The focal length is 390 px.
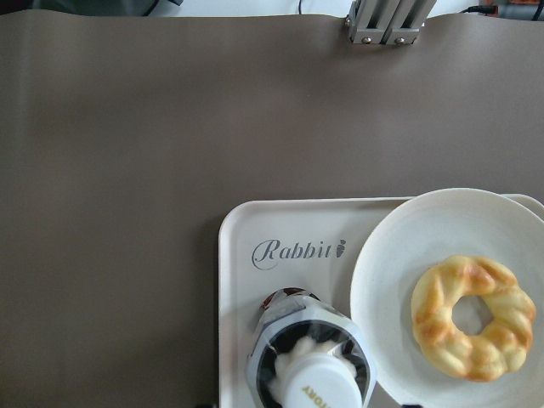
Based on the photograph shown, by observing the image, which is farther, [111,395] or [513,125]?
[513,125]

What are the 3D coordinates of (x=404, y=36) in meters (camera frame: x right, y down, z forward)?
(0.128, -0.162, 0.383)

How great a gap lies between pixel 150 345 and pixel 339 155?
0.812 feet

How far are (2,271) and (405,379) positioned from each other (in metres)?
0.38

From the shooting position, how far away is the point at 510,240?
0.35 m

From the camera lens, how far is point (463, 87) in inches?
15.35

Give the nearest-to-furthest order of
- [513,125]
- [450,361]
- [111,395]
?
[450,361] < [111,395] < [513,125]

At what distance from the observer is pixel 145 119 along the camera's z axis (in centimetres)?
38.6

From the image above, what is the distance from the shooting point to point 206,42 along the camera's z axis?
0.40m

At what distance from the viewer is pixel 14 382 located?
0.35 meters

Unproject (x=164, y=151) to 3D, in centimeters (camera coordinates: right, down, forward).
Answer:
(-10.5, -4.9, 38.1)

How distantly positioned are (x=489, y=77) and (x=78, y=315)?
17.89 inches

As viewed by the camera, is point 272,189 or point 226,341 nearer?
point 226,341

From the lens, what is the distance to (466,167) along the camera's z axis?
376mm

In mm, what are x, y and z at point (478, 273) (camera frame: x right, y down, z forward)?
(174, 60, 331)

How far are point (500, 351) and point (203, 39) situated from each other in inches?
15.49

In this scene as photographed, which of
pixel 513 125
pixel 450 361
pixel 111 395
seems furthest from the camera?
pixel 513 125

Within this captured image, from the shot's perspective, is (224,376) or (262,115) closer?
(224,376)

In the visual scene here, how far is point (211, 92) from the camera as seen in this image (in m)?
0.39

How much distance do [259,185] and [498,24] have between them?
0.970 feet

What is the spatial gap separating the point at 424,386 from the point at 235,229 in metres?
0.21

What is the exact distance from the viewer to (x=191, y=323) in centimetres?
35.5

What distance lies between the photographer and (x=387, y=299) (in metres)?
0.35
